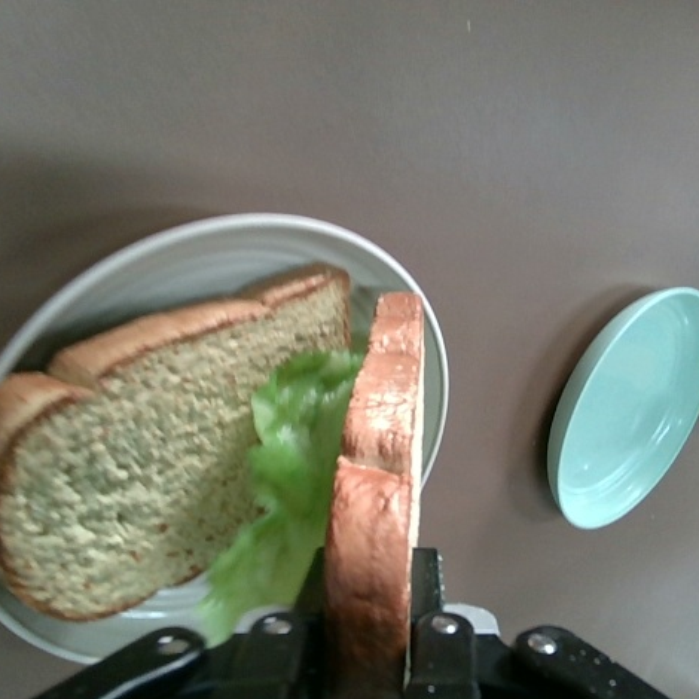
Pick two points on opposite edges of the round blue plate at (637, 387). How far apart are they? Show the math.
Actual size ≈ 19.2 cm
Opposite edges: (568, 518), (693, 289)
Apparent size = √((693 - 568)² + (518 - 289)²) = 261 px
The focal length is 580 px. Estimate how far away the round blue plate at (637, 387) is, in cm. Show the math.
Depth = focal length · actual size / apparent size = 580 · 19.2 / 261 = 42.7 cm
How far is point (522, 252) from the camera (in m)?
0.324
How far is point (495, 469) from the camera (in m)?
0.390
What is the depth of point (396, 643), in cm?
12.1
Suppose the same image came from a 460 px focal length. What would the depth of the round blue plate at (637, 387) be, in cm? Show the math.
Depth = focal length · actual size / apparent size = 460 · 19.2 / 261 = 33.8 cm
